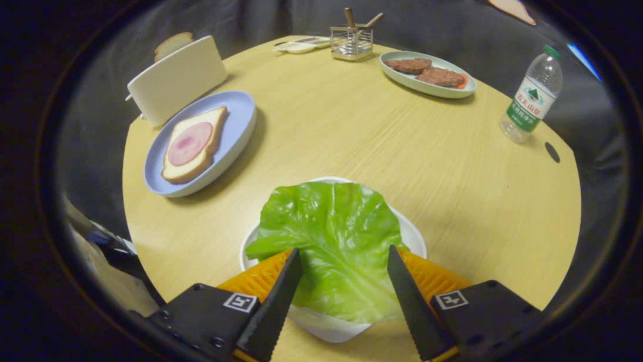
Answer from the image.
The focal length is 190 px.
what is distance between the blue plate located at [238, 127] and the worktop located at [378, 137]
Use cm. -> About 19.0 centimetres
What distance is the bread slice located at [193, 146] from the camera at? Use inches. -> About 8.8 inches
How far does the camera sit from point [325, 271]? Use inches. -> About 5.2 inches
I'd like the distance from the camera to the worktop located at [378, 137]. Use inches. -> About 8.7 inches
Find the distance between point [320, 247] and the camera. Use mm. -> About 140 millimetres
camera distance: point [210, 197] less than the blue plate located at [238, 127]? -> Yep
